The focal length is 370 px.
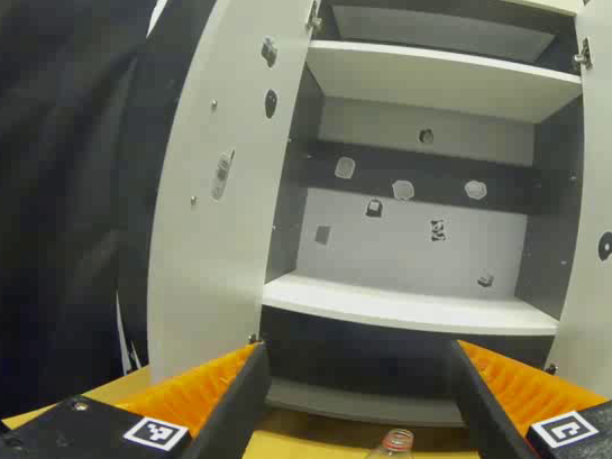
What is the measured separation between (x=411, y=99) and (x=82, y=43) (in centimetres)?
90.7

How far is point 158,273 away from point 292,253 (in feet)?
1.53

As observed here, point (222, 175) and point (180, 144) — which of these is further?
point (222, 175)

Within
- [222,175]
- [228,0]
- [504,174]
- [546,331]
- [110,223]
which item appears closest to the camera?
[228,0]

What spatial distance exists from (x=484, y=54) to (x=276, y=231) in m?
0.63

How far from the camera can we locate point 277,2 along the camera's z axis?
33.7 cm

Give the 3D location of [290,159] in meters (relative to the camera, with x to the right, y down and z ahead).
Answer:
(-0.027, -0.129, 0.582)

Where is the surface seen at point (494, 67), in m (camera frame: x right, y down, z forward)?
(0.290, -0.281, 0.449)

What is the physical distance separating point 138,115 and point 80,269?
0.55 metres

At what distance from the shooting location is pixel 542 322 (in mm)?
462

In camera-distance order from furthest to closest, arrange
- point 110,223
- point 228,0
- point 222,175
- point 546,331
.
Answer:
point 110,223 > point 546,331 > point 222,175 > point 228,0

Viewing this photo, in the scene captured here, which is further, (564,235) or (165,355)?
(564,235)

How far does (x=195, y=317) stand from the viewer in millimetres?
332

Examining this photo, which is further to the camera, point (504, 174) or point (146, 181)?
point (146, 181)

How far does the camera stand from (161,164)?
0.98m

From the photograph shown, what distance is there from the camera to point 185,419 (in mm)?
95

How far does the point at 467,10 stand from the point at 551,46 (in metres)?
0.21

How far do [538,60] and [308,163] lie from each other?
1.898 feet

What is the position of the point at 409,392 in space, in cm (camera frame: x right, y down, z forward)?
(17.5, 35.0, 58.7)

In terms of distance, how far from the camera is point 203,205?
31.4 cm

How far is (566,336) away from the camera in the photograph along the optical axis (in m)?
0.41

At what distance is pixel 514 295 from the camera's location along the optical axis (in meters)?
0.68

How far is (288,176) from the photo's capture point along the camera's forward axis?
0.59 meters
